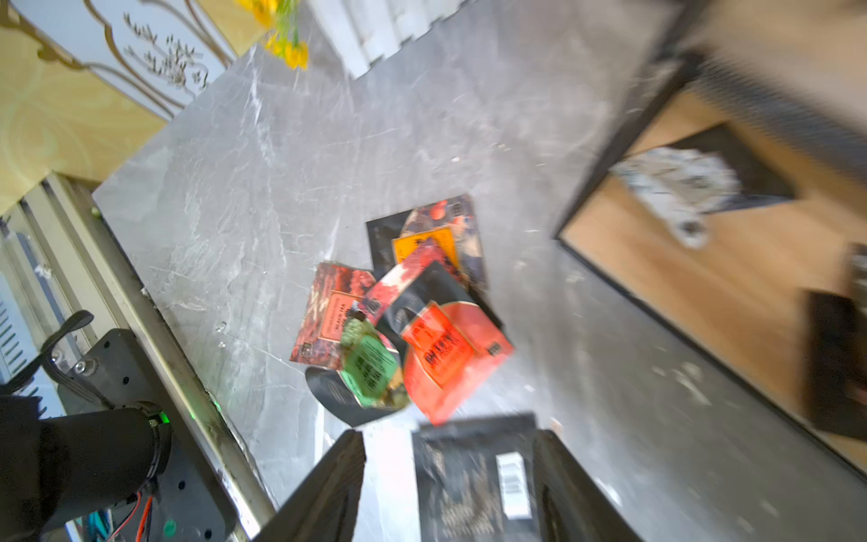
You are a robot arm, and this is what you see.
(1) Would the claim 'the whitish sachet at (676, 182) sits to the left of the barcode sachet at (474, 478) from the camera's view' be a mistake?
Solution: Yes.
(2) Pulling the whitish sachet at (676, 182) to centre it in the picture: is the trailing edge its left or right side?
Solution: Right.
